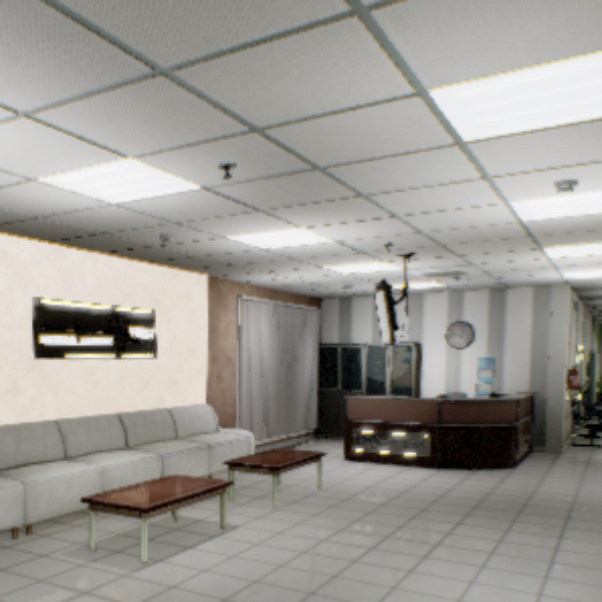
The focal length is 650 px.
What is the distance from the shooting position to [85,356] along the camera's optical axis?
8.20m

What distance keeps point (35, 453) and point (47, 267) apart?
233 centimetres

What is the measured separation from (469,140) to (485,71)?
1.08 metres

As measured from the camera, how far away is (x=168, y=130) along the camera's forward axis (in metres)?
4.21

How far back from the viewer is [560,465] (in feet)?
39.6

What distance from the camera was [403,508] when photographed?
26.8ft

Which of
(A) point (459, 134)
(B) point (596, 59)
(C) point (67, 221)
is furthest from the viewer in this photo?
(C) point (67, 221)

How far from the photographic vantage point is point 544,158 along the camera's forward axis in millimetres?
5290

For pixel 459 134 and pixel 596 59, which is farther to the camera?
pixel 459 134

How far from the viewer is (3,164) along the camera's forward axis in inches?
184

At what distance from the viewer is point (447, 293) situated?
14842mm

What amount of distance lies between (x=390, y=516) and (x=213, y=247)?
3991 mm

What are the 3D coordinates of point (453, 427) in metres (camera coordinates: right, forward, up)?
(2.44, 11.19, -2.17)

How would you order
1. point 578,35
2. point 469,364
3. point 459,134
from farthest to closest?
point 469,364 → point 459,134 → point 578,35

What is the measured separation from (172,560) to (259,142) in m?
3.64

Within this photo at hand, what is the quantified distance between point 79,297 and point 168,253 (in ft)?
4.44

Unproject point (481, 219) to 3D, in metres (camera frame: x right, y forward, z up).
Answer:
(1.76, 7.35, 0.75)

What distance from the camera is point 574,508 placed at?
28.1 ft

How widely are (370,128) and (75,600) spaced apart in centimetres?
391

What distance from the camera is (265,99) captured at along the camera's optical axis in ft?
12.6

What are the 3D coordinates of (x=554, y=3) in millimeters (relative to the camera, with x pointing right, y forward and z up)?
(964, 3100, 1148)

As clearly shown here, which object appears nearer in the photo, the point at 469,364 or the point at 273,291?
the point at 273,291
